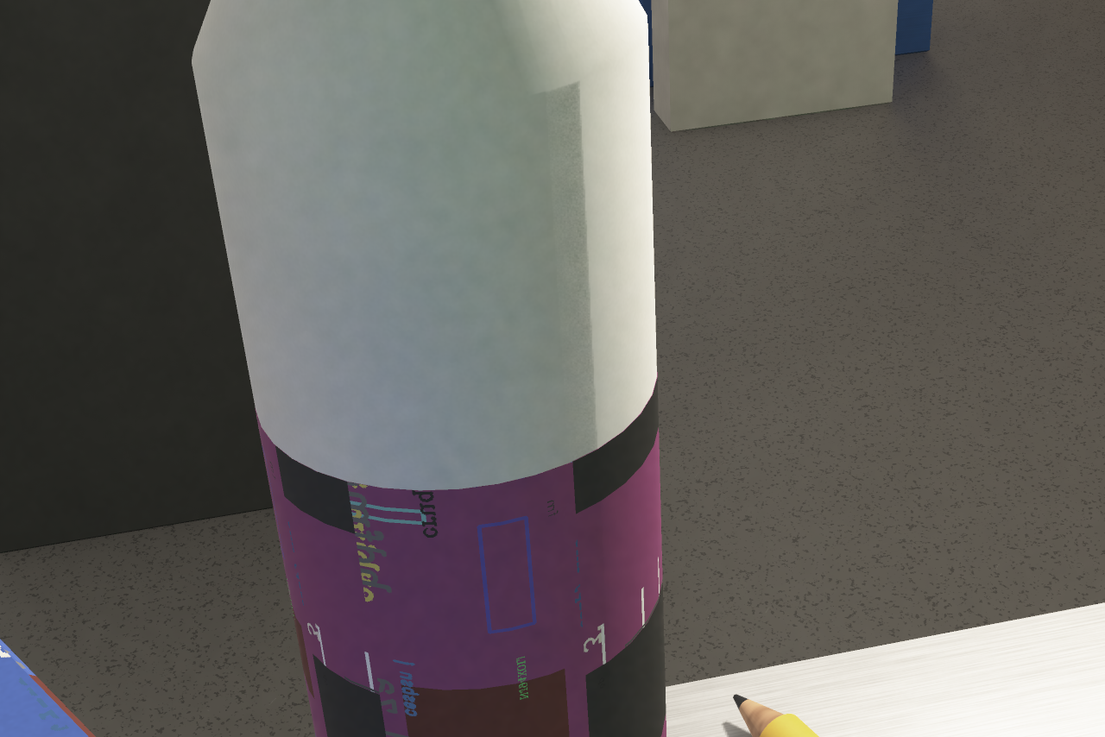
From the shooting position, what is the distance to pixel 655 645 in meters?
0.353

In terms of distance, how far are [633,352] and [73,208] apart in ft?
4.129

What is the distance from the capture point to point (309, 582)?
0.325 meters

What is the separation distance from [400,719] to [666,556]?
4.098ft

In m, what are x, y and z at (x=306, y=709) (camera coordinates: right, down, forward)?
(-0.227, 0.315, 1.397)

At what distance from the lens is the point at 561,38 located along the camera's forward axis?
264 millimetres

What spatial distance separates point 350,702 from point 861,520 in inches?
51.85

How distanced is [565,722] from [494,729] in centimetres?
1.6

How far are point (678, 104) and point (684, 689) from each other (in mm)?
2143

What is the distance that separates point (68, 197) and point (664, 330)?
810mm

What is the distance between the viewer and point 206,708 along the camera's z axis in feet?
4.614

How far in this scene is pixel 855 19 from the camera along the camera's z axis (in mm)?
2525

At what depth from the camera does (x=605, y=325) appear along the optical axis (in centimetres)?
29.4

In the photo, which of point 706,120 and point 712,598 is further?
point 706,120

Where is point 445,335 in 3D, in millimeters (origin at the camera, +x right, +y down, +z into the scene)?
(-20, -6, 278)

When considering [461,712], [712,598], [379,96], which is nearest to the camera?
[379,96]

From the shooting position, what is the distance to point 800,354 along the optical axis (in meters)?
1.901

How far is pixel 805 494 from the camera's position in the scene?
64.66 inches

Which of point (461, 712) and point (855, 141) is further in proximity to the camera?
point (855, 141)

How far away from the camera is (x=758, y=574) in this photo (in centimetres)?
152.9

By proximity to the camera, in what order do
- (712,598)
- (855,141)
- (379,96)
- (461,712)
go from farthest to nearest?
(855,141) > (712,598) > (461,712) > (379,96)

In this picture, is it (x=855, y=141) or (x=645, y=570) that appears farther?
(x=855, y=141)

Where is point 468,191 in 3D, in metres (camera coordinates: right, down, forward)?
(-0.015, -0.031, 0.264)
